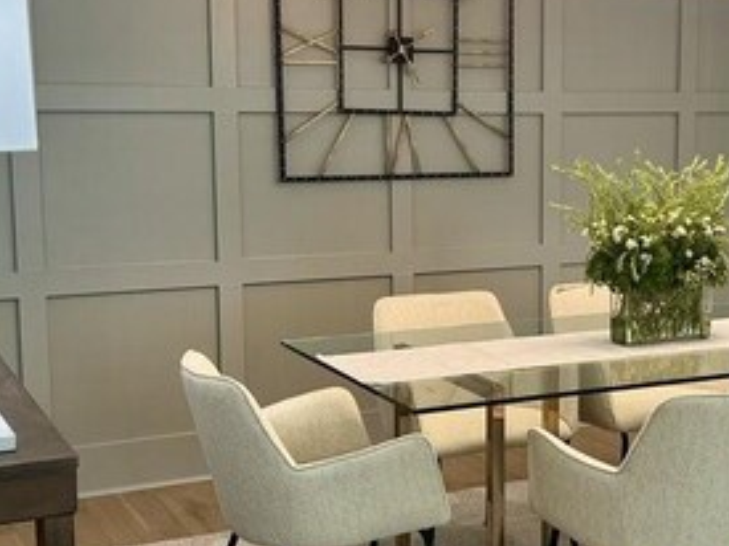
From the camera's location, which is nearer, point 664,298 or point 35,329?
point 664,298

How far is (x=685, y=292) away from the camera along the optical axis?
10.8ft

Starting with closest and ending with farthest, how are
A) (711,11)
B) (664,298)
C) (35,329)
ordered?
(664,298), (35,329), (711,11)

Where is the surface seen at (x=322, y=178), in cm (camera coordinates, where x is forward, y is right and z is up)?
(476, -15, 35)

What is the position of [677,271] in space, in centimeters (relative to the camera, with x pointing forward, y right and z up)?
(321, 82, 0)

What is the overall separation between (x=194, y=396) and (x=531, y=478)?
31.4 inches

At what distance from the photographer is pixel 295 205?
15.6ft

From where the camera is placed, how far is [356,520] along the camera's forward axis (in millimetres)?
2788

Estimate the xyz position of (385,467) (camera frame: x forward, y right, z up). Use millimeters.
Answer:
(2791, 49, -432)

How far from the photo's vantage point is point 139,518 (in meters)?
4.39

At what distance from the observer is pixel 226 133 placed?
181 inches

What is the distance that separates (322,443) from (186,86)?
5.64ft

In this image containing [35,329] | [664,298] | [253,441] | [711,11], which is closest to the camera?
[253,441]

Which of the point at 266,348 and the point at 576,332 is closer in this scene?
the point at 576,332

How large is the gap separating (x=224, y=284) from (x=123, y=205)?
46 cm

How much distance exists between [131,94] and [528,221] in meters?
1.68

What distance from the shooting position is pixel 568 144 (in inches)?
204

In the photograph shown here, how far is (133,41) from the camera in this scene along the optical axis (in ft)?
14.7

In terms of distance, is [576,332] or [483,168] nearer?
[576,332]

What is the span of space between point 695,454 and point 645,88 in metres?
3.06

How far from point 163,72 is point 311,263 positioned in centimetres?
88

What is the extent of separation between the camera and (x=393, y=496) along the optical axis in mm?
2815

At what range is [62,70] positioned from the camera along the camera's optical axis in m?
4.39
